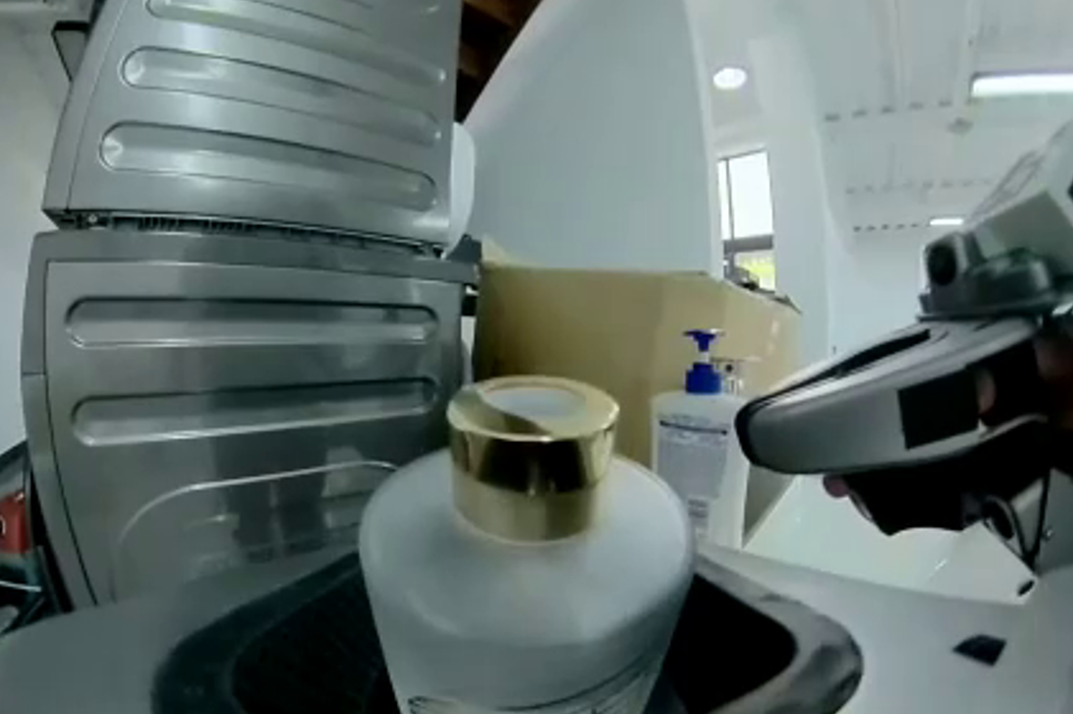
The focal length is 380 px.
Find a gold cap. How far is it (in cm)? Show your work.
Location: (531, 439)
Endpoints: (452, 457), (610, 457)
Span in pixels = 610 - 452 = 158 px
True span: about 3.0 cm
Distance = focal length * true span / span in pixels = 380 * 3.0 / 158 = 7.2 cm
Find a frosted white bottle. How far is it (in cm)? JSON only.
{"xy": [523, 557], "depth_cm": 6.6}
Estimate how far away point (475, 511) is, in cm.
7.1
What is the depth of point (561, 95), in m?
1.301
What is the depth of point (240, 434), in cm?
34.8
